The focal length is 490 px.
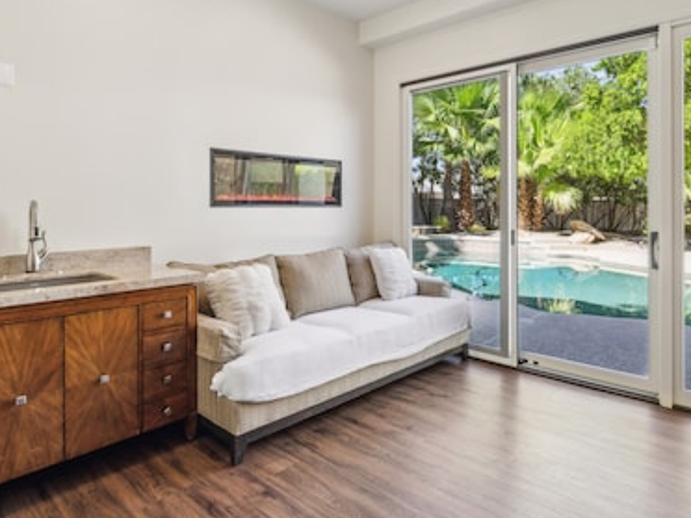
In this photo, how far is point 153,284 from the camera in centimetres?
259

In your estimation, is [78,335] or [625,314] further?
[625,314]

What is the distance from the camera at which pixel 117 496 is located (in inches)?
90.9

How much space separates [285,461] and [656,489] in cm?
174

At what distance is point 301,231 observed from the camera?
4.18 m

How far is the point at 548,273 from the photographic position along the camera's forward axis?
3.81m

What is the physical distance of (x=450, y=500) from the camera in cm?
225

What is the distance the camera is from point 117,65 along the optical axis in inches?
116

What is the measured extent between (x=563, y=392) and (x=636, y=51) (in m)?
2.41

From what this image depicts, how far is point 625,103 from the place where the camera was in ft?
10.6

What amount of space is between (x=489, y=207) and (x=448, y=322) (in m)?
1.04

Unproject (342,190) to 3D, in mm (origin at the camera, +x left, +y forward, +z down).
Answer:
(15, 4489, -663)

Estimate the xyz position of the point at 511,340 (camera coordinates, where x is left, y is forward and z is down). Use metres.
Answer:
(-1.34, 3.94, 0.63)

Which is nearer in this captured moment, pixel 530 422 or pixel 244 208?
pixel 530 422

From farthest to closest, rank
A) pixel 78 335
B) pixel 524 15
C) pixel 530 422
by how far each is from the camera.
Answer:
pixel 524 15
pixel 530 422
pixel 78 335

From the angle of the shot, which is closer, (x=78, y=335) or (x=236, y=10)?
(x=78, y=335)

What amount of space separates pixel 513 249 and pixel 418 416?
160 centimetres

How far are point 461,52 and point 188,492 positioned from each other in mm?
3682

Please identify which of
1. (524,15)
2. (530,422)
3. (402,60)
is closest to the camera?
(530,422)

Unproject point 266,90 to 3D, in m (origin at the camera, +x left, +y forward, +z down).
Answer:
(0.62, 3.77, -1.36)

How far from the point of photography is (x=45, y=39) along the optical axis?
2.65m

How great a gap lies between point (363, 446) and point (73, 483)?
1.38m

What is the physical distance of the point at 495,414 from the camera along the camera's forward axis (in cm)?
309
